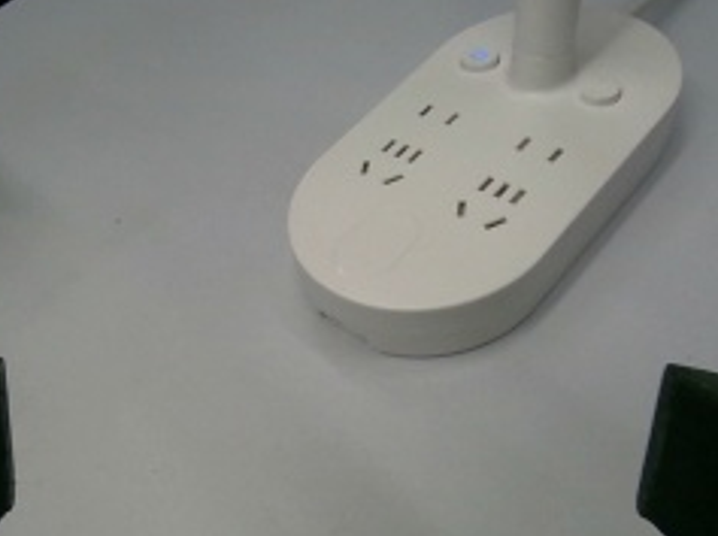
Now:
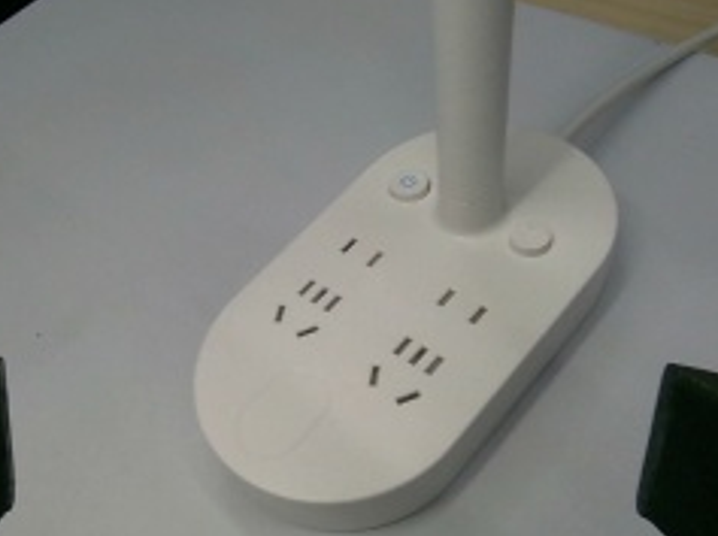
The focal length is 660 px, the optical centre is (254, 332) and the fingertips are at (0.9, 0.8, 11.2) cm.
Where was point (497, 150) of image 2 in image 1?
[572, 15]
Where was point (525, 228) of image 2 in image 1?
[595, 83]
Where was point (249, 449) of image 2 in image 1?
[347, 273]
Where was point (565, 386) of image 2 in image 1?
[638, 225]
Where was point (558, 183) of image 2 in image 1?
[625, 46]
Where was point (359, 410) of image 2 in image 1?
[448, 235]
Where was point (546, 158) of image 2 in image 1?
[613, 29]
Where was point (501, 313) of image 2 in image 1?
[577, 152]
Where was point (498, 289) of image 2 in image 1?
[572, 133]
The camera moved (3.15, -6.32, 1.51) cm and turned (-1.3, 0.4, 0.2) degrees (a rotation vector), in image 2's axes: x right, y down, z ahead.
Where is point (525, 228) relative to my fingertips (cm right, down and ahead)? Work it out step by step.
In image 1: (595, 83)
Lens distortion: small
With the camera's turn undone = (595, 83) rotated by (1.3, -0.4, -0.2) degrees = (591, 65)
Parallax in y = 65 - 228 = -163 px
Pixels from centre = 65 - 332 = -267 px
Depth = (focal length × move down - pixels from centre × move ahead) / parallax = (660 × (-6.32) - (-267) × 1.51) / (-163) = (-4171.2 - (-403.17)) / (-163) = -3768.03 / (-163) = 23.1 cm
Right of the camera = (x - centre x) × depth / focal length = (525 - 254) × 23.1 / 660 = 9.5 cm
Down from the camera = (y - centre y) × depth / focal length = (228 - 332) × 23.1 / 660 = -3.6 cm
From the fingertips = (right, down, depth) - fingertips = (9.5, -3.6, 23.1) - (0.9, 0.8, 11.2) = (8.6, -4.4, 11.9) cm
If I closed now, would that point be between the fingertips? no
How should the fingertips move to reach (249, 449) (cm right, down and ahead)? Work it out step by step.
In image 1: (347, 273)
Lens distortion: small
With the camera's turn undone = (347, 273) rotated by (1.3, -0.4, -0.2) degrees = (342, 258)
Parallax in y = 258 - 449 = -191 px
Pixels from centre = 258 - 332 = -74 px
Depth = (focal length × move down - pixels from centre × move ahead) / parallax = (660 × (-6.32) - (-74) × 1.51) / (-191) = (-4171.2 - (-111.74)) / (-191) = -4059.46 / (-191) = 21.3 cm
Right of the camera = (x - centre x) × depth / focal length = (249 - 254) × 21.3 / 660 = -0.2 cm
Down from the camera = (y - centre y) × depth / focal length = (449 - 332) × 21.3 / 660 = 3.8 cm
From the fingertips = (right, down, depth) - fingertips = (-0.2, 3.8, 21.3) - (0.9, 0.8, 11.2) = (-1.1, 3.0, 10.1) cm
If I closed now, would that point be between the fingertips? no
